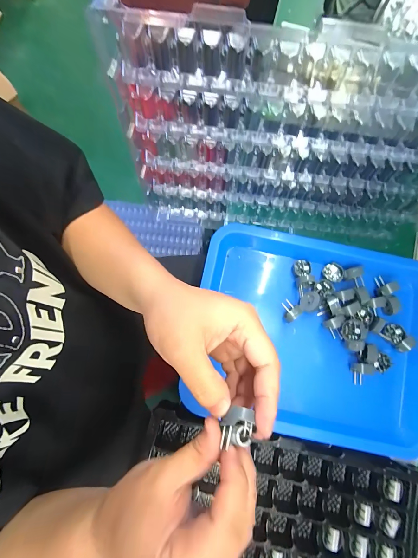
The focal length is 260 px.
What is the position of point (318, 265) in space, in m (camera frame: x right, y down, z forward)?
(0.166, -0.017, 0.393)

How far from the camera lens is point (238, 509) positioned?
5.22 inches

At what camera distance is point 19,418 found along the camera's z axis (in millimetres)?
240

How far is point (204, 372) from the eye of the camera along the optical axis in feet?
0.590

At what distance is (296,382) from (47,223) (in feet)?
1.179

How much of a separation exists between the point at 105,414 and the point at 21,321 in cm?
15.3

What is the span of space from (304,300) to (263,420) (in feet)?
0.766

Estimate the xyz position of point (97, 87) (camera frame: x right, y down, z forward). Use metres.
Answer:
(-0.650, -1.108, 1.738)

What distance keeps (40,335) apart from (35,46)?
6.749 feet

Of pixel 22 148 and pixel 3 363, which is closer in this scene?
pixel 3 363

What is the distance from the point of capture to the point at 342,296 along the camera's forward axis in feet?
1.177

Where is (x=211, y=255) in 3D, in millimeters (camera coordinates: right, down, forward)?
(6, -31, 401)

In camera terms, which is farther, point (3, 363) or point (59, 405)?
point (59, 405)

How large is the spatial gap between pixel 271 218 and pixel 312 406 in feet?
0.902

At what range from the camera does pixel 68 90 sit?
1718 mm

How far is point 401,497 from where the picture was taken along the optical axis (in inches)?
11.53

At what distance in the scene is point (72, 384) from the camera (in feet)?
0.949

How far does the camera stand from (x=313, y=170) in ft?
1.026

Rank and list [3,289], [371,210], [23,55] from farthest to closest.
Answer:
[23,55]
[371,210]
[3,289]

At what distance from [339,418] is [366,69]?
0.375 meters

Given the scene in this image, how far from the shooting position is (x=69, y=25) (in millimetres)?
1624

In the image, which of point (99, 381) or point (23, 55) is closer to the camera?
point (99, 381)

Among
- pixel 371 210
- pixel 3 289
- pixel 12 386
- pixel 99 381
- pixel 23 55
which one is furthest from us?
pixel 23 55
